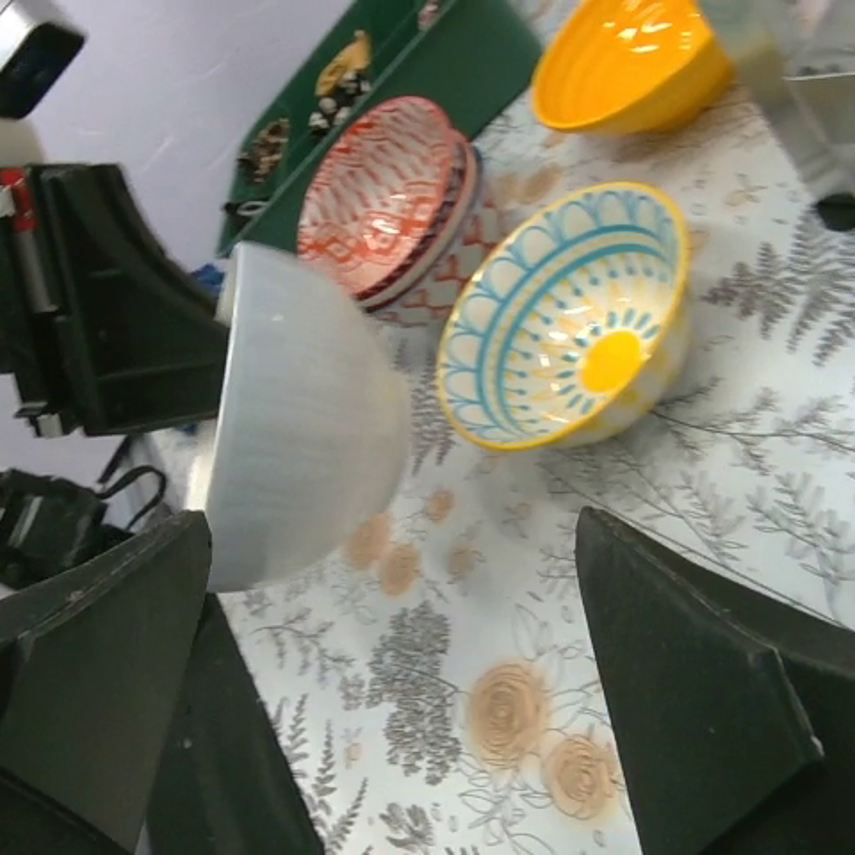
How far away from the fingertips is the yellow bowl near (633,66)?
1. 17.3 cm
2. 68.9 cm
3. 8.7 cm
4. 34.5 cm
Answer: 4
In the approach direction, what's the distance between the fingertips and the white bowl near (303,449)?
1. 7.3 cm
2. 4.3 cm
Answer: 2
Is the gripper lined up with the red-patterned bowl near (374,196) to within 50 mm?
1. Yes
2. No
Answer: 2
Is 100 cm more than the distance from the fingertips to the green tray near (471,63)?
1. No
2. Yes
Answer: 2
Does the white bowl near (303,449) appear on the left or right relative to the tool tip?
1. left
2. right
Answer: 1
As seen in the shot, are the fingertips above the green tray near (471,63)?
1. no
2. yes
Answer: 1
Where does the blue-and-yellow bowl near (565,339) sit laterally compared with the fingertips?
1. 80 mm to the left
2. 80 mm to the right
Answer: 2
